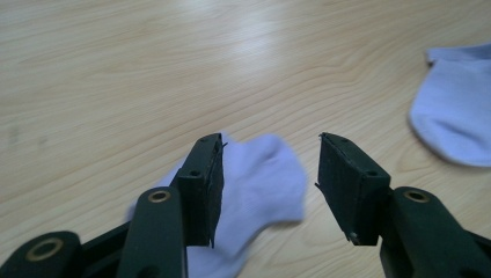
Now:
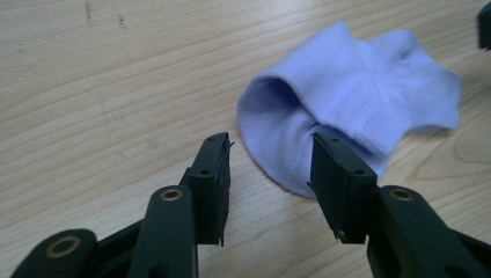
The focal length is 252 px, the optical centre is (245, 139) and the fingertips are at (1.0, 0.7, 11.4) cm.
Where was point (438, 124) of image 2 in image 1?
[285, 219]
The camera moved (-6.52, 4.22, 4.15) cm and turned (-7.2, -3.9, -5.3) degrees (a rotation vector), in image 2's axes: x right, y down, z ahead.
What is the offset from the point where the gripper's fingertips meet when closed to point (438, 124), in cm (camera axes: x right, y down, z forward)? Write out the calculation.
Match in image 1: (285, 219)
Lens distortion: small
Corrected for the turn = (285, 219) rotated by (7.2, 3.9, 5.3) degrees = (295, 190)
Disparity in x = 295 - 438 = -143 px
Pixels from centre = 295 - 245 = 50 px
Depth = (focal length * move right - pixels from centre * move ahead) / disparity = (252 * (-6.52) - 50 * 4.15) / (-143) = (-1643.04 - 207.5) / (-143) = -1850.54 / (-143) = 12.9 cm
Right of the camera = (x - centre x) * depth / focal length = (438 - 245) * 12.9 / 252 = 9.9 cm
Down from the camera = (y - centre y) * depth / focal length = (124 - 139) * 12.9 / 252 = -0.8 cm
From the fingertips = (right, down, depth) - fingertips = (9.9, -0.8, 12.9) - (1.0, 0.7, 11.4) = (8.9, -1.5, 1.5) cm
Between the fingers? no
